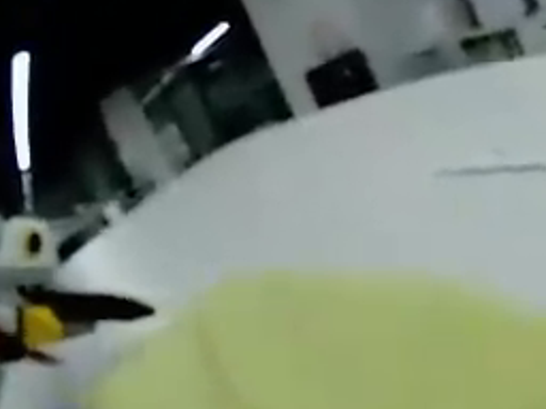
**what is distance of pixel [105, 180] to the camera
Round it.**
218 inches

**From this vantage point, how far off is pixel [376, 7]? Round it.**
108 inches

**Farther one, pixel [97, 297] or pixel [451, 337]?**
Pixel [97, 297]

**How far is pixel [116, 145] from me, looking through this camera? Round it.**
222 inches

